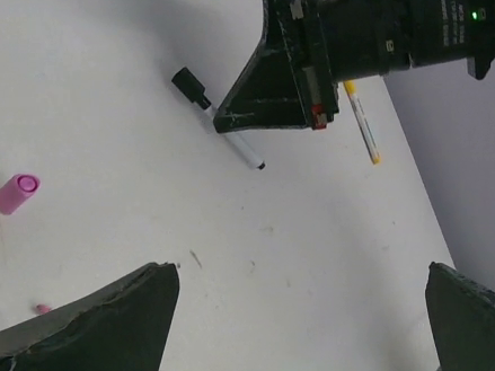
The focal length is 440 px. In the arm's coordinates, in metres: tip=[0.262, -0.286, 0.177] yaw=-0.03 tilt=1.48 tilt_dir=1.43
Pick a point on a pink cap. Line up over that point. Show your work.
Pink cap: pixel (23, 186)
Going straight down, the gripper lands at: (79, 350)
Gap right in the picture ≈ -0.060 m
Gap up in the picture ≈ 0.061 m
Picture right, in the arm's axes = (cos(yaw), sin(yaw)) = (cos(-0.03), sin(-0.03)) = (1.000, -0.030)
Picture up, in the arm's axes = (-sin(yaw), cos(yaw)) = (0.030, 1.000)
Move = gap right × picture right + gap up × picture up = -0.060 × (1.000, -0.030) + 0.061 × (0.030, 1.000) = (-0.058, 0.063) m
New position = tip + move = (0.262, -0.286) + (-0.058, 0.063) = (0.204, -0.223) m
Distance to move = √((-0.058)² + 0.063²) = 0.086 m
Lined up to begin with (within 0.02 m)? 0.086 ≥ 0.02, so no
